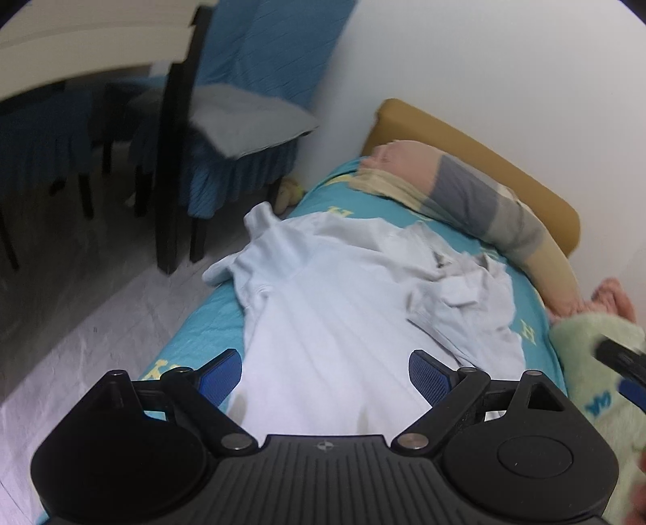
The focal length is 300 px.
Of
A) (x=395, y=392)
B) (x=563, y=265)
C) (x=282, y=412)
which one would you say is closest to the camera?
(x=282, y=412)

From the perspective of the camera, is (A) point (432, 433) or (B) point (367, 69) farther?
(B) point (367, 69)

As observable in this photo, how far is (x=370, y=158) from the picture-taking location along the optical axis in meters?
0.610

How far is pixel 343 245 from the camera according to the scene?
0.381 meters

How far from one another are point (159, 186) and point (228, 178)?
0.180 metres

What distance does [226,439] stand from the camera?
60 mm

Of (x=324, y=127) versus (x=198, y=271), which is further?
(x=324, y=127)

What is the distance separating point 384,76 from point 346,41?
0.195 m

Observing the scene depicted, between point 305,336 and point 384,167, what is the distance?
0.447 meters

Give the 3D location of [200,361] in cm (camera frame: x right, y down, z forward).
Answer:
(-11.1, 7.1, 24.2)

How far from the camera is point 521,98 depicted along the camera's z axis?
0.712 m

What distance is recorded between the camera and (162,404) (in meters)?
0.082

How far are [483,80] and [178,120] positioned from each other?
0.923 m

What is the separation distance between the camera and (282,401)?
21.9 centimetres

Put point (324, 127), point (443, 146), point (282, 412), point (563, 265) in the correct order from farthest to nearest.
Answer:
point (324, 127) → point (443, 146) → point (563, 265) → point (282, 412)

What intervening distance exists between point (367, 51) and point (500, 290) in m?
0.918

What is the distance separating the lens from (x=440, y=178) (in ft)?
1.895

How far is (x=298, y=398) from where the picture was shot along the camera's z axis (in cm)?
22.5

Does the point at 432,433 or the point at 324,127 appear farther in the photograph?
the point at 324,127

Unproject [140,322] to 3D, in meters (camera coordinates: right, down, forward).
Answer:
(-0.457, 0.103, 0.632)

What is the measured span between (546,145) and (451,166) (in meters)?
0.549

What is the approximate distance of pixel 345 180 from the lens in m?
0.616

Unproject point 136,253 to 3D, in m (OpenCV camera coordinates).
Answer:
(-0.570, -0.084, 0.767)
